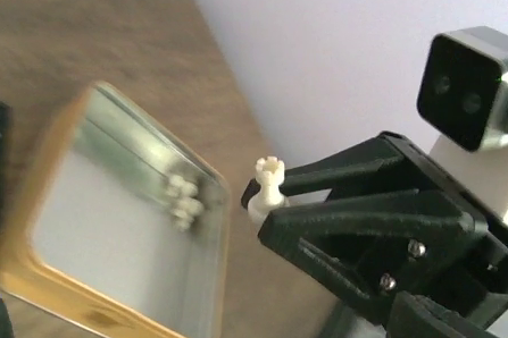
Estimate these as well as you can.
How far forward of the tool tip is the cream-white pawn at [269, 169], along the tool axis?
Still 10.1 cm.
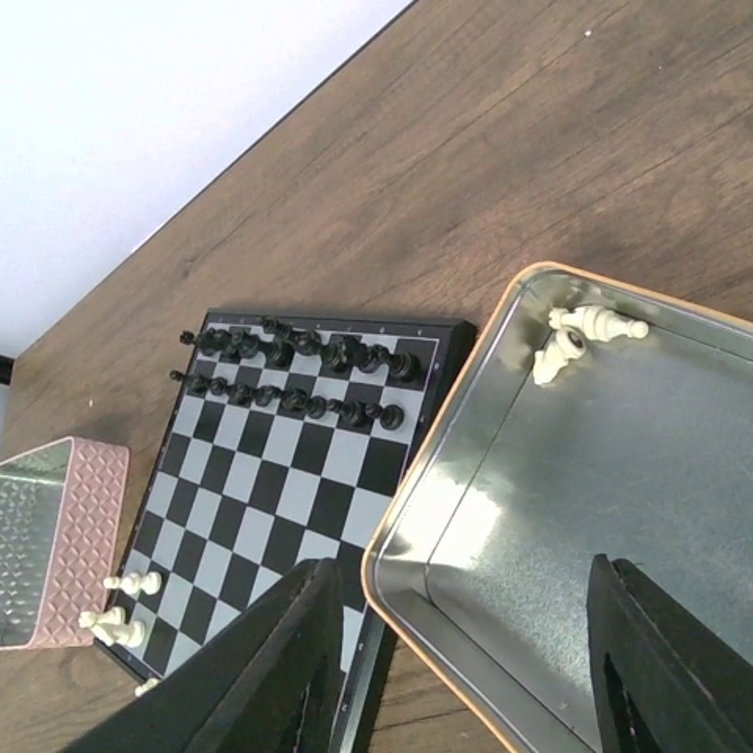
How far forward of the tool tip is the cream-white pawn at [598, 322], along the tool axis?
Still 21.3 cm.
